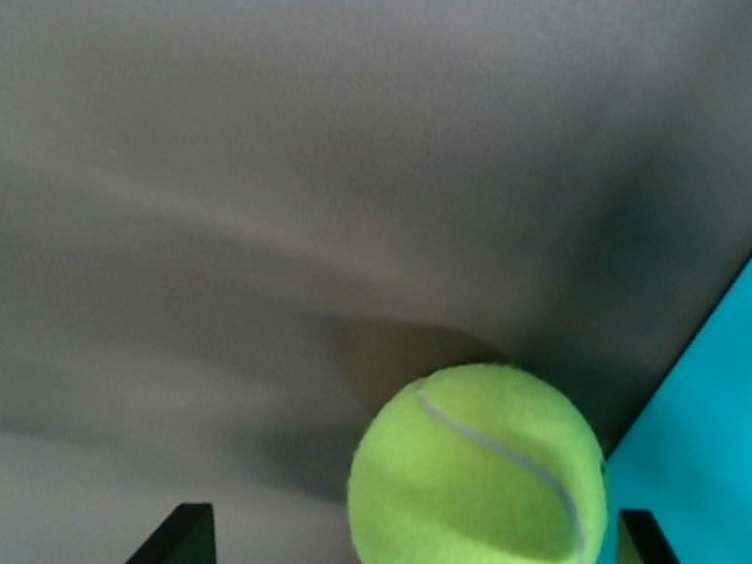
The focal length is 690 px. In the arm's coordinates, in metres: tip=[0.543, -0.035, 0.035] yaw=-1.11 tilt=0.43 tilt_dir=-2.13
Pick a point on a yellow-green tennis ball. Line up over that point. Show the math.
Yellow-green tennis ball: at (475, 483)
Going straight down, the gripper lands at: (421, 522)
Error right in the picture ≈ 0.011 m
Error up in the picture ≈ 0.018 m
Picture right, in the arm's axes = (cos(yaw), sin(yaw)) = (cos(-1.11), sin(-1.11)) = (0.445, -0.896)
Picture up, in the arm's axes = (-sin(yaw), cos(yaw)) = (0.896, 0.445)
Move = error right × picture right + error up × picture up = 0.011 × (0.445, -0.896) + 0.018 × (0.896, 0.445) = (0.021, -0.002) m
New position = tip + move = (0.543, -0.035) + (0.021, -0.002) = (0.564, -0.037) m
Length of the move = √(0.021² + (-0.002)²) = 0.021 m
Lined up before the move (within 0.02 m)? 0.021 ≥ 0.02, so no
